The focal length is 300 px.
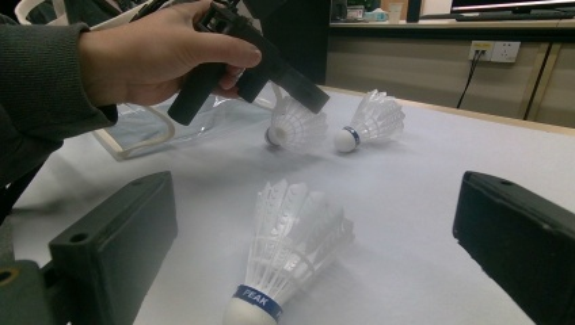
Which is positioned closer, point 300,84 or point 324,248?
point 324,248

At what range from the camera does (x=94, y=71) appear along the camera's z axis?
0.220 meters

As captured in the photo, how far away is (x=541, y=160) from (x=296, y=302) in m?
0.291

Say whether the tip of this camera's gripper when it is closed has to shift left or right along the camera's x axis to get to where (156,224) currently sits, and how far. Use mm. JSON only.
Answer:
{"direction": "left", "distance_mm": 44}

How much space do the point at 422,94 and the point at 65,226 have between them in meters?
1.618

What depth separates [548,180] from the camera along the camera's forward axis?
0.848 feet

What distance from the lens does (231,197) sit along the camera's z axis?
26.1cm

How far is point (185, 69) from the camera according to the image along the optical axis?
0.231 m

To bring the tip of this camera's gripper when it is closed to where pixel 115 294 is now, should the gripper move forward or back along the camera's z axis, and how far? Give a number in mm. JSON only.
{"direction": "back", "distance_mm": 51}

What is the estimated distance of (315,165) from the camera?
0.307m

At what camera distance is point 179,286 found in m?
0.176

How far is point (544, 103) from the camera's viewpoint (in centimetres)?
120.1

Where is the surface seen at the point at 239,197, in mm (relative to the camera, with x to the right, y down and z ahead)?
(-42, 31, 260)

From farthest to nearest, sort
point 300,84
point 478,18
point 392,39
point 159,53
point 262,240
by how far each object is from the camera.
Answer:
1. point 392,39
2. point 478,18
3. point 300,84
4. point 159,53
5. point 262,240

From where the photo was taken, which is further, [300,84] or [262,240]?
[300,84]

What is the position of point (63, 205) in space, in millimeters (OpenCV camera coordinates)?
(-200, 39, 261)

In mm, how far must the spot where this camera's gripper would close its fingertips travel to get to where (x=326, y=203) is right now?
51

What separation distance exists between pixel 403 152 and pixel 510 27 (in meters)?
1.281

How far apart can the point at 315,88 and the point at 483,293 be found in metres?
0.207

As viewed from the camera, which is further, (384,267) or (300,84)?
(300,84)

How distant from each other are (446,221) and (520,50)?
138.3 cm

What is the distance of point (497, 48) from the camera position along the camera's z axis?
1.236 m

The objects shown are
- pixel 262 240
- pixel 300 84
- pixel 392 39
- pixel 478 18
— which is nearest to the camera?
pixel 262 240

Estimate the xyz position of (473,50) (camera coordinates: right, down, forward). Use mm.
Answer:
(830, -494, 1298)

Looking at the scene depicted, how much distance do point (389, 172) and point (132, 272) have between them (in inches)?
10.13

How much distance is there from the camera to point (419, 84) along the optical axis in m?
1.519

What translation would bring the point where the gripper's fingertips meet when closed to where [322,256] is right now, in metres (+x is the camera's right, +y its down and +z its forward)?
(0.010, 0.044, 0.046)
